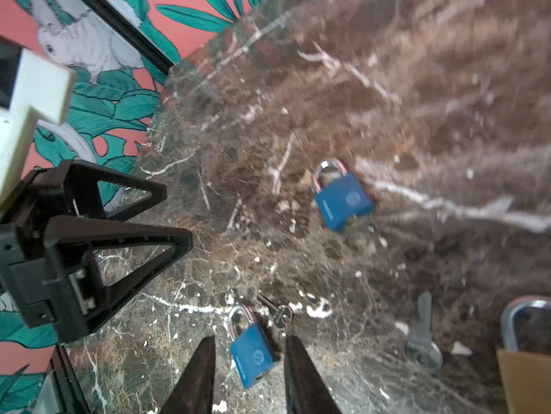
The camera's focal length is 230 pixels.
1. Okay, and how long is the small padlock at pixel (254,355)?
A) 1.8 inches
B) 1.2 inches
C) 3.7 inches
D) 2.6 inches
D
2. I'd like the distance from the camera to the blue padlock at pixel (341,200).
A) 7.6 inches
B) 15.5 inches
A
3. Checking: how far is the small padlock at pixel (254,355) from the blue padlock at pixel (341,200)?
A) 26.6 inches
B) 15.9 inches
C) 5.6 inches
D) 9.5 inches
C
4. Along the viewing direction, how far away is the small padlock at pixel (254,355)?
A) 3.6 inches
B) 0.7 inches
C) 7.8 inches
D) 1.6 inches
C
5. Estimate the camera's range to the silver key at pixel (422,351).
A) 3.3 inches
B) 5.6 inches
B
